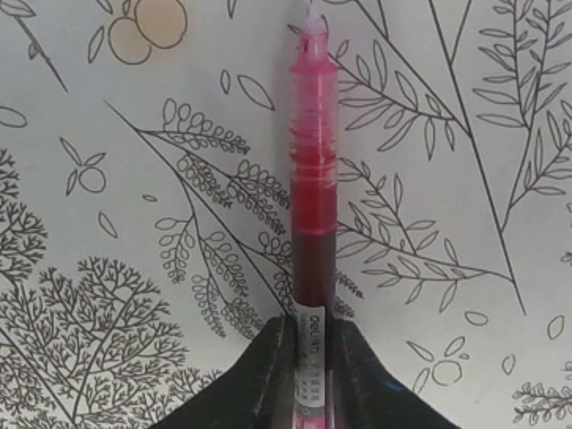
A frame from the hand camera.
| closer: the point at 385,103 or the point at 123,306 | the point at 385,103 |
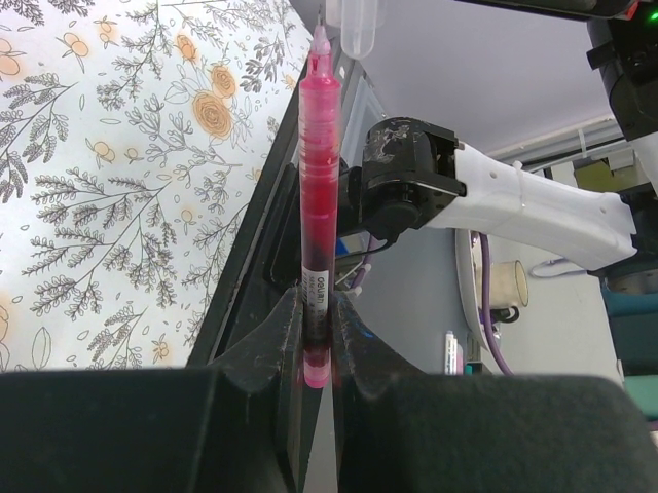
| closer: the point at 338,40 or the point at 135,351 | the point at 135,351 |
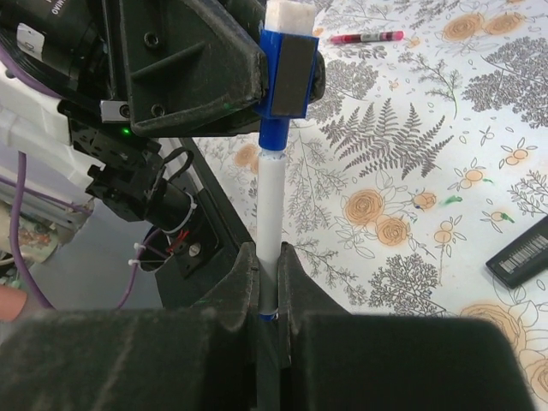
| closer: the point at 174,71 or the point at 223,150 | the point at 174,71 |
